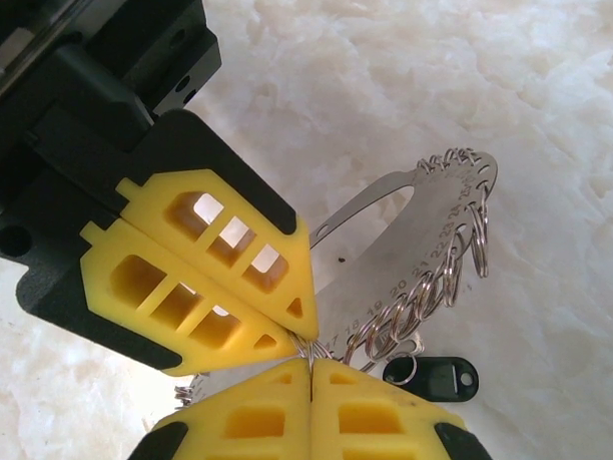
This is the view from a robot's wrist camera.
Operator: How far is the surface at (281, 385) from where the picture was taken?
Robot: Approximately 7.8cm
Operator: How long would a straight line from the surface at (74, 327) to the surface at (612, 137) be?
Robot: Approximately 29.6cm
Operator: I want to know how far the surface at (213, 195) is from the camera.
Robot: Approximately 8.9cm
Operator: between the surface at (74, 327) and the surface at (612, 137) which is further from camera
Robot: The surface at (612, 137)
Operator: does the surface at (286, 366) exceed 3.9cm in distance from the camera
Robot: Yes
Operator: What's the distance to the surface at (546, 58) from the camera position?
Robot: Approximately 26.9cm
